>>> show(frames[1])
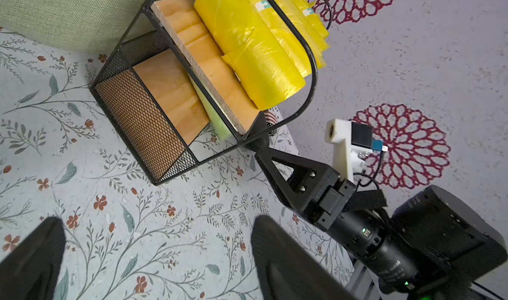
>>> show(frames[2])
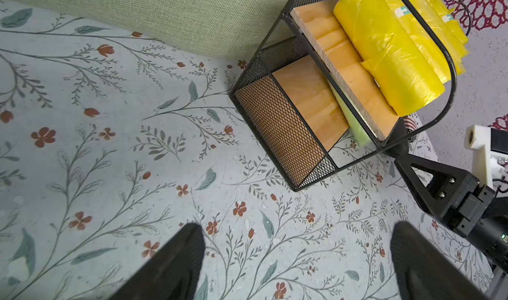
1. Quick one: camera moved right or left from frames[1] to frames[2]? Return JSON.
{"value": "left"}
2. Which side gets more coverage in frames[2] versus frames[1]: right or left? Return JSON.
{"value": "left"}
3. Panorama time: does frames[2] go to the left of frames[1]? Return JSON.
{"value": "yes"}
